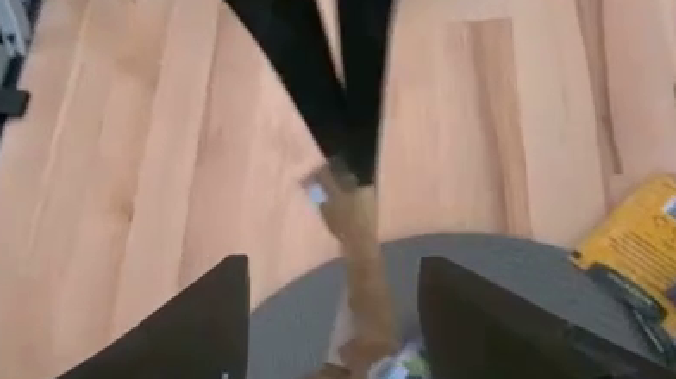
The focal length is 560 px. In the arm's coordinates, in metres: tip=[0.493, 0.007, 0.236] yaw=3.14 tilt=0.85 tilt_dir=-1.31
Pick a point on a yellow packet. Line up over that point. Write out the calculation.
Yellow packet: at (664, 233)
Spot straight below the gripper: (362, 308)
Gap right in the image ≈ 0.137 m
Gap up in the image ≈ 0.079 m
Image right, in the arm's axes = (cos(yaw), sin(yaw)) = (cos(3.14), sin(3.14)) = (-1.000, 0.002)
Image up, in the arm's axes = (-sin(yaw), cos(yaw)) = (-0.002, -1.000)
Move = gap right × image right + gap up × image up = 0.137 × (-1.000, 0.002) + 0.079 × (-0.002, -1.000) = (-0.137, -0.079) m
Target = tip + move = (0.493, 0.007) + (-0.137, -0.079) = (0.356, -0.072) m
Length of the move = √((-0.137)² + (-0.079)²) = 0.158 m
Already lined up (within 0.02 m)? 0.158 ≥ 0.02, so no
